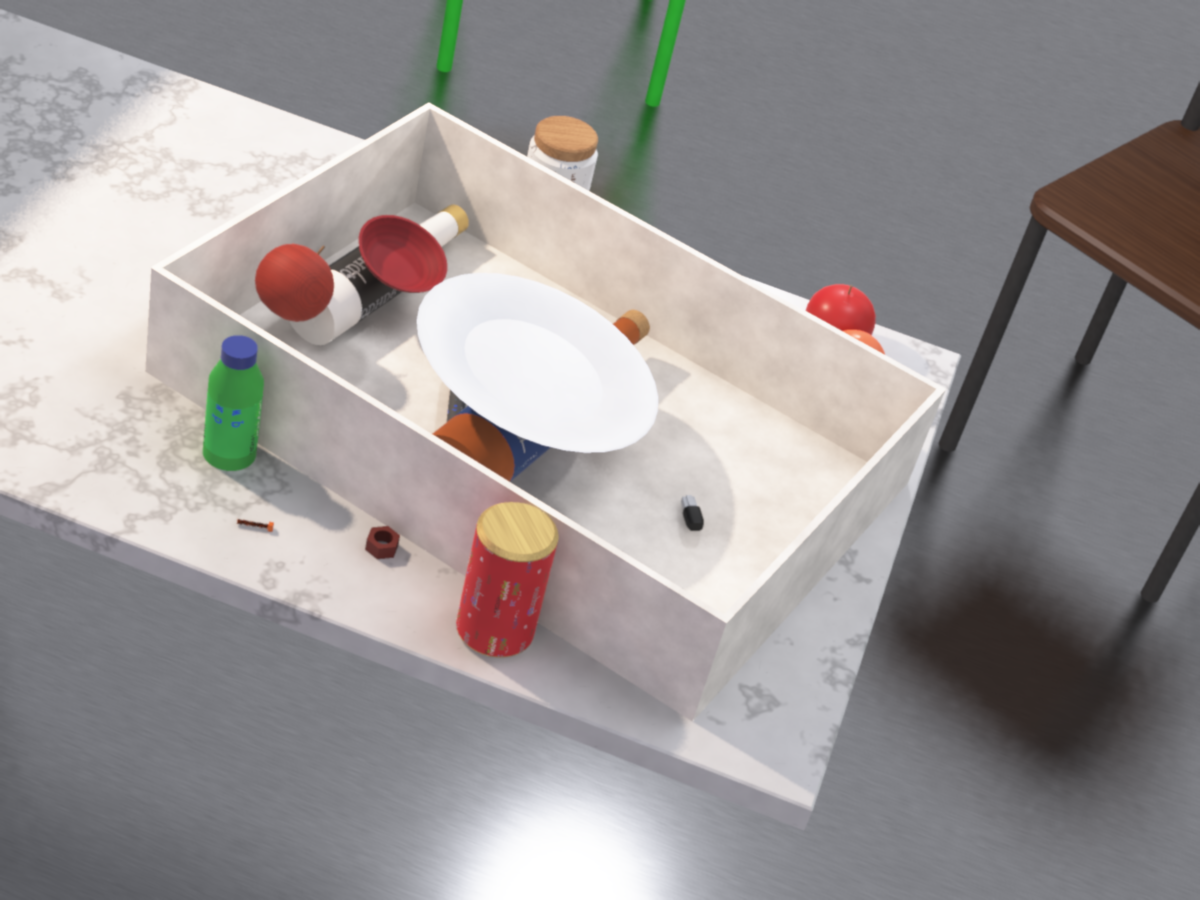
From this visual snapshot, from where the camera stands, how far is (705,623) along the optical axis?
1.587 metres

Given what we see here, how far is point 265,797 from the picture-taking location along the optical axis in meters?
2.357

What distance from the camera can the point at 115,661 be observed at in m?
2.463

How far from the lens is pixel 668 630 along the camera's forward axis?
5.297 feet

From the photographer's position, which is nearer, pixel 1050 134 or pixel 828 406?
pixel 828 406

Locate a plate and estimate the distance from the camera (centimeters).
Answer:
(537, 362), 180.7 centimeters

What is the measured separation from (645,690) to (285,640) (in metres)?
0.977

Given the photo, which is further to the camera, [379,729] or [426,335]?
[379,729]

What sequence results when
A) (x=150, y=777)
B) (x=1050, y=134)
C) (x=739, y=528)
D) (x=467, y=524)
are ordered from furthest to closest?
(x=1050, y=134) > (x=150, y=777) > (x=739, y=528) > (x=467, y=524)

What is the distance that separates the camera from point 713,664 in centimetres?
160.9

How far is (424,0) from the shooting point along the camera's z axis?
3758 millimetres

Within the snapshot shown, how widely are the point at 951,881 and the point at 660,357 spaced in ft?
2.817

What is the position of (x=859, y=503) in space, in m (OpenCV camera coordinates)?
(0.229, 0.047, 1.778)

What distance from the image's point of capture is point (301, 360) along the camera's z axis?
170.6cm

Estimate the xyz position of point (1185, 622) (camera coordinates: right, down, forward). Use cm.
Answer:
(83.8, 24.7, 289.1)

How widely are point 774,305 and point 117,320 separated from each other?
2.017ft

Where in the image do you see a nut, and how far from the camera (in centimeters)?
[382,536], 173.1 centimeters

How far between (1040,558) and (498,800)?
3.134 ft

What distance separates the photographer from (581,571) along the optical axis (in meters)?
1.638
